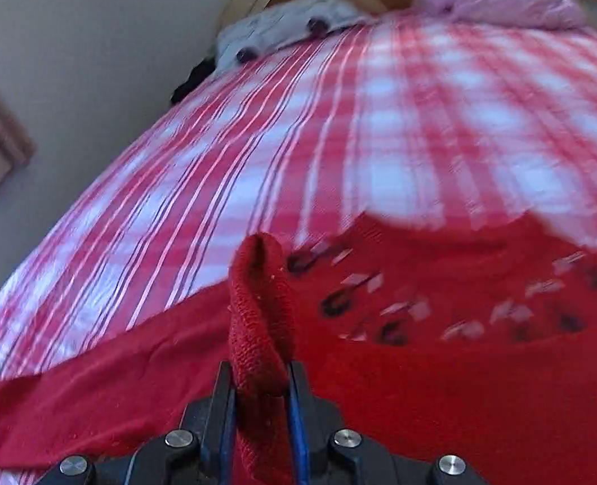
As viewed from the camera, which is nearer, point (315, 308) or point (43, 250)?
point (315, 308)

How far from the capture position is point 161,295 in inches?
12.85

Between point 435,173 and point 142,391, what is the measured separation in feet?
1.127

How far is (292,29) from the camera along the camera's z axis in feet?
3.434

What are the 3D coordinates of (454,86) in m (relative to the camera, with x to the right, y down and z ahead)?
(0.264, -0.265, 0.497)

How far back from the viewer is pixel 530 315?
19.3 cm

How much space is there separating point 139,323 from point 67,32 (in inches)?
71.16

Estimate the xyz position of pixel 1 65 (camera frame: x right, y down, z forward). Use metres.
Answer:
(-1.235, -0.839, 0.936)

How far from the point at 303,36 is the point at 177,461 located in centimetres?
125.6

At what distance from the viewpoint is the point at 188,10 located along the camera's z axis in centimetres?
146.0

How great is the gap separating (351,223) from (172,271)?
0.629 ft

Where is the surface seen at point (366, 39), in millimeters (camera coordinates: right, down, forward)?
(214, -605, 888)

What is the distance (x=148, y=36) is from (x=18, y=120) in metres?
0.914

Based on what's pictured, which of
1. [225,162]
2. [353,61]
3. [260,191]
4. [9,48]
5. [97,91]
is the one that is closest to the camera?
[260,191]

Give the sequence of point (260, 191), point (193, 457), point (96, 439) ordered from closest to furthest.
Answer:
point (193, 457), point (96, 439), point (260, 191)

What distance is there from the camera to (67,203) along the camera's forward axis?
1.314 metres

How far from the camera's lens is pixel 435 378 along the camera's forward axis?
186mm

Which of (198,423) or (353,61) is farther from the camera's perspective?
(353,61)

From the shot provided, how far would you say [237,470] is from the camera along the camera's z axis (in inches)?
6.84

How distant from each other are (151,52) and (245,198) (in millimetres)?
1827

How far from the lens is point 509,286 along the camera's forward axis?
214 millimetres

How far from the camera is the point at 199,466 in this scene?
6.5 cm

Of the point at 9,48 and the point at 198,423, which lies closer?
the point at 198,423
